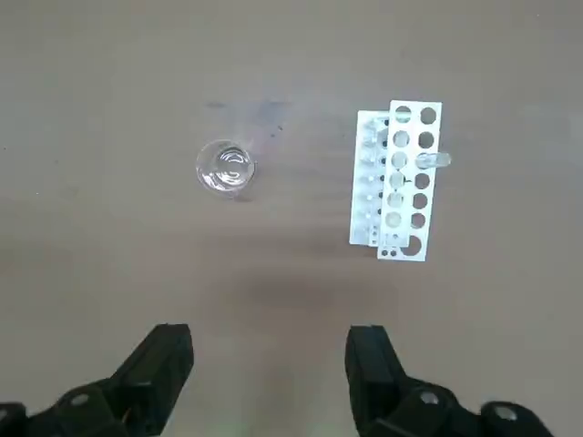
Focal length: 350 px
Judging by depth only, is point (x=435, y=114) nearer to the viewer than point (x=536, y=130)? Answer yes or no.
Yes.
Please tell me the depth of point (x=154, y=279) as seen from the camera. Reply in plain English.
Judging by eye, point (x=154, y=279) is 612mm from the camera.
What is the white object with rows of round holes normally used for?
It is normally used to hold test tubes upright.
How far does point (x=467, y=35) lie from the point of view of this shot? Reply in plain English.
Point (x=467, y=35) has a depth from the camera of 549mm.
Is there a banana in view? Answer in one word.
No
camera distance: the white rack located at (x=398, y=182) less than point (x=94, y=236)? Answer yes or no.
Yes.
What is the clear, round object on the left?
A glass beaker
